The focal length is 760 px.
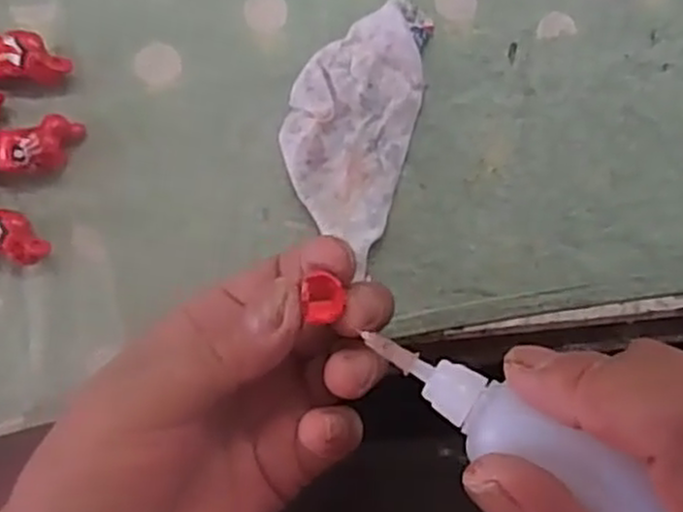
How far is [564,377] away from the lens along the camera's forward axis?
18.7 cm

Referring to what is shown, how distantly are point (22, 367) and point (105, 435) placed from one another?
0.090 metres

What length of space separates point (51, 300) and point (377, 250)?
0.128 m

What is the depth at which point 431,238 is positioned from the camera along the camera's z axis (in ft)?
1.022

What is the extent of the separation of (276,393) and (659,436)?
0.153 m

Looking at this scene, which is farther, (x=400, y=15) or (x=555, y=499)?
(x=400, y=15)

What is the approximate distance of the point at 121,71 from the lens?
31.6 cm

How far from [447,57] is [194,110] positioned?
104 millimetres

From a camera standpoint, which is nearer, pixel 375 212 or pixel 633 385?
pixel 633 385

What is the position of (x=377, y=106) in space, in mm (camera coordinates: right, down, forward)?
(16, -60, 304)

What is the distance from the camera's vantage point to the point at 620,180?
0.309 m

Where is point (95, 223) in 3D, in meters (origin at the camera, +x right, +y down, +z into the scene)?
(-0.094, -0.013, 0.316)

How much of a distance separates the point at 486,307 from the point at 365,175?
0.074m

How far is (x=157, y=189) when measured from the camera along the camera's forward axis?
31.6cm

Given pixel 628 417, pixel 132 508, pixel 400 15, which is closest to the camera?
pixel 628 417

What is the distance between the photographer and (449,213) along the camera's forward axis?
31.1 centimetres

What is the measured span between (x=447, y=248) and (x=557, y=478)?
134mm

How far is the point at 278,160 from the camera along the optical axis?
1.027 ft

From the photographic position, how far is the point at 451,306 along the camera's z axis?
12.20 inches

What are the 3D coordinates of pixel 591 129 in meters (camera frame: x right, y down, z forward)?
(0.106, -0.054, 0.309)

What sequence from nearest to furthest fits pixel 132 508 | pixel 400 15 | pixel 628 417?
1. pixel 628 417
2. pixel 132 508
3. pixel 400 15

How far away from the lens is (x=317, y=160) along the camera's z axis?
12.13 inches

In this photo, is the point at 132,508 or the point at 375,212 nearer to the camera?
the point at 132,508
